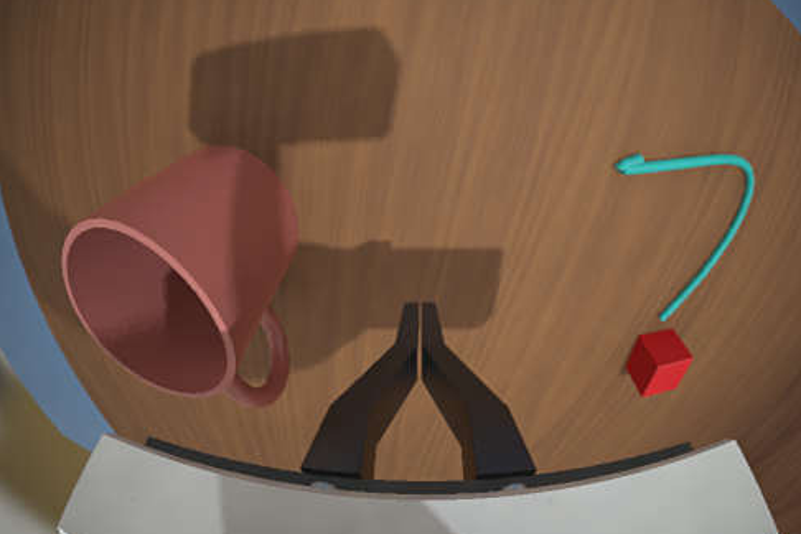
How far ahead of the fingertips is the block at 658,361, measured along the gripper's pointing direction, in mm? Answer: 41 mm.
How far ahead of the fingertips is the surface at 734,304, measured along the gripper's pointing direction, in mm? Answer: 71 mm.
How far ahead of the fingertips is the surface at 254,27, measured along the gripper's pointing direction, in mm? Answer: 64 mm.
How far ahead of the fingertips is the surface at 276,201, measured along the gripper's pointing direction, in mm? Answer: 49 mm.
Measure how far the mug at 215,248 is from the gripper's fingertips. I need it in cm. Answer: 7.1 cm.
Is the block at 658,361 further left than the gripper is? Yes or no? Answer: No.
